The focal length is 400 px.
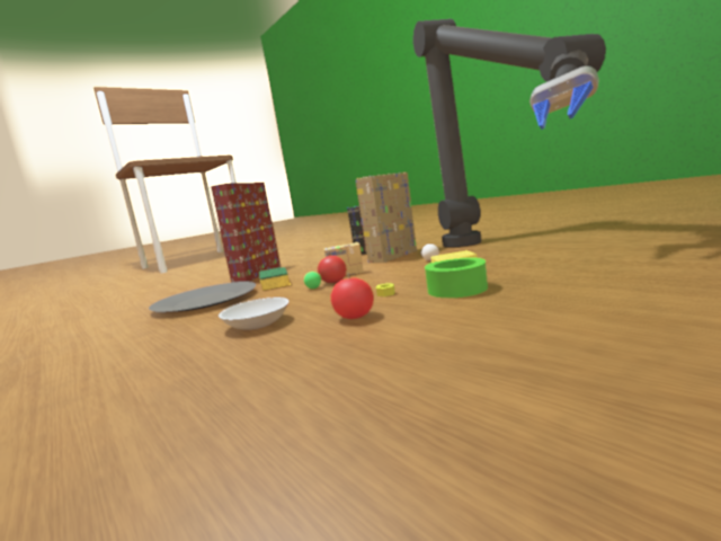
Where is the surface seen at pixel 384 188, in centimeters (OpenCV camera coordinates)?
(6.7, -22.6, 109.8)

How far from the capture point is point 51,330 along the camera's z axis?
0.901m

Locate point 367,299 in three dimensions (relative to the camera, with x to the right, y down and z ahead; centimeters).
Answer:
(1.1, 4.5, 62.2)

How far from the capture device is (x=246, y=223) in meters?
1.144

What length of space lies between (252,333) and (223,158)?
134.7cm

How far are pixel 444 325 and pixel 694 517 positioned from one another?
13.88 inches

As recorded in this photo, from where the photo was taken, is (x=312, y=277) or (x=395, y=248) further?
(x=395, y=248)

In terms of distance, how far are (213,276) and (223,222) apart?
30.4cm

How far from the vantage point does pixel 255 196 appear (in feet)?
3.939

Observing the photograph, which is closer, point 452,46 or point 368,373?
point 368,373

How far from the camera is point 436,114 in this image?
1139 mm

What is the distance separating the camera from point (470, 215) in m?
1.154

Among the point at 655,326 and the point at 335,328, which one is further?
the point at 335,328

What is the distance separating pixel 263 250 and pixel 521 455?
3.414 ft

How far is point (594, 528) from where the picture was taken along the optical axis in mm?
217

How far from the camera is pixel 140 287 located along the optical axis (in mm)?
1337

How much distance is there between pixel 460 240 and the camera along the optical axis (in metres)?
1.150
